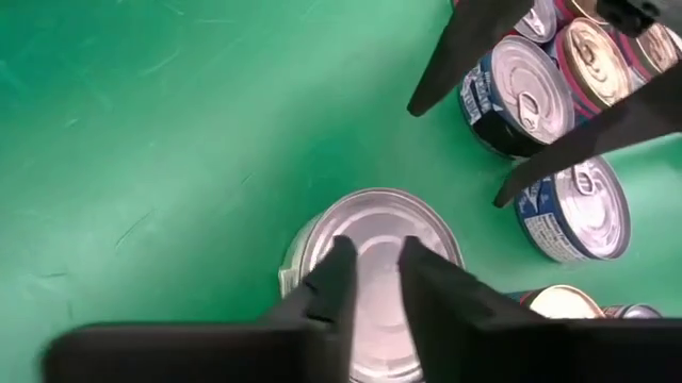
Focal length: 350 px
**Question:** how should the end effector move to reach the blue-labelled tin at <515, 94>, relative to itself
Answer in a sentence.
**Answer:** Head 10.7 cm right, 4.0 cm up and 14.9 cm forward.

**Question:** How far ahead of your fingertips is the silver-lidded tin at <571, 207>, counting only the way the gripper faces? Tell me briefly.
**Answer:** Around 11.7 cm to go.

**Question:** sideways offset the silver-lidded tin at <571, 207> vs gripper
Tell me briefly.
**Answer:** Estimate: 14.3 cm right.

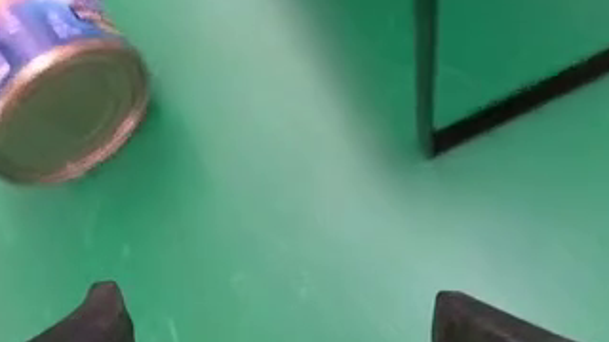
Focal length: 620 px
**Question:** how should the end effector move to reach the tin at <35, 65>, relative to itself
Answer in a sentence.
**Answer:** Head 8.5 cm left, 2.5 cm up and 13.9 cm forward.

